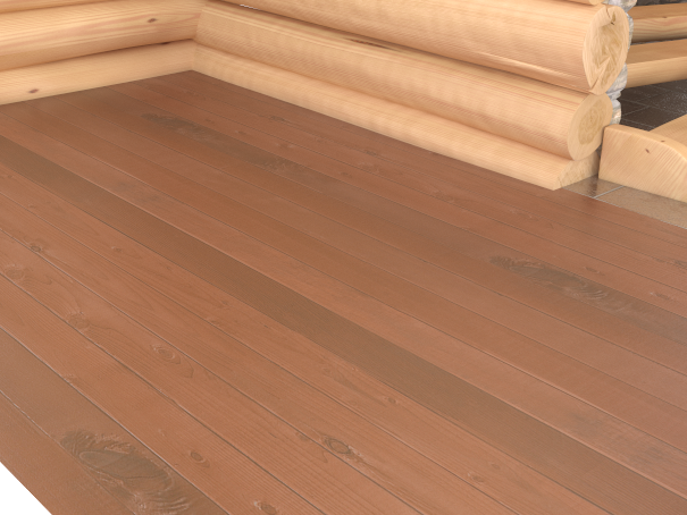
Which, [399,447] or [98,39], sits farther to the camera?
[98,39]

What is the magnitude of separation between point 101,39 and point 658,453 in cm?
464

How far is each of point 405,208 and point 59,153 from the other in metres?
1.91

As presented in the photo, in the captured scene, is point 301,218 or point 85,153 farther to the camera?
point 85,153

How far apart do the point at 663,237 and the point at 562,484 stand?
1922 millimetres

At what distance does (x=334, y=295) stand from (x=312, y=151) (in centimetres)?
170

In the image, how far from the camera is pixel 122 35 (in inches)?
254

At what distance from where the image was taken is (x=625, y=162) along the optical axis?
195 inches

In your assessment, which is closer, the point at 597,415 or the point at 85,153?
the point at 597,415

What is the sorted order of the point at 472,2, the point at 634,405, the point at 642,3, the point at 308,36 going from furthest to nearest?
the point at 642,3
the point at 308,36
the point at 472,2
the point at 634,405

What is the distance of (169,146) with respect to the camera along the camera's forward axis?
5.40 meters

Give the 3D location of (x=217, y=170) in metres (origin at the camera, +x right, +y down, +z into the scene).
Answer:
(-0.64, -0.44, 5.07)

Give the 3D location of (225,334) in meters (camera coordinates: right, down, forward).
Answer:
(-0.42, 0.27, 3.54)

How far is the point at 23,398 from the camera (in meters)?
3.14

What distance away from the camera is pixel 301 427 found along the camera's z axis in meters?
3.03

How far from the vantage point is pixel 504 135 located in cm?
514

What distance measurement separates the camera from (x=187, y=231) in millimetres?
4357

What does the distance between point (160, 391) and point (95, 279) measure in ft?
2.91

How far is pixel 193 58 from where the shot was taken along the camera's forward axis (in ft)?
22.7

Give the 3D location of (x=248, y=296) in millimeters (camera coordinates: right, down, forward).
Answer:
(-361, 148, 3810)

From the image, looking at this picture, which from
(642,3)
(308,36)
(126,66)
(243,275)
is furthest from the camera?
(642,3)

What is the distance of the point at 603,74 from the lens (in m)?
4.70

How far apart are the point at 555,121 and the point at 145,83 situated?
294 cm
